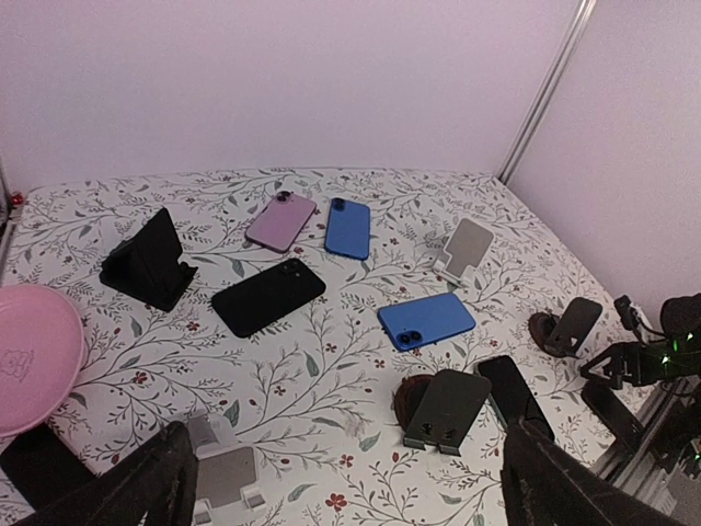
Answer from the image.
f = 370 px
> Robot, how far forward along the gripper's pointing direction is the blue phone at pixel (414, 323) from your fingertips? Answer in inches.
13.7 in.
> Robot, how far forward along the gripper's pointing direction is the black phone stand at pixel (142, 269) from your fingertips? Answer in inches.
10.2 in.
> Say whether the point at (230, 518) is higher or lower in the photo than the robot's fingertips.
Lower.
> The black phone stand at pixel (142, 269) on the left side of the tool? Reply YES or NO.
YES.
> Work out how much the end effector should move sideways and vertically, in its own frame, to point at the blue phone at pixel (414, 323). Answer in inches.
Right by 3.5 in, down by 8.2 in.
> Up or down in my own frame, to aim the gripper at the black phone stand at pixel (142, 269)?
Down.
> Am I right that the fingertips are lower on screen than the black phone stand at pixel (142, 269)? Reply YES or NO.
YES.
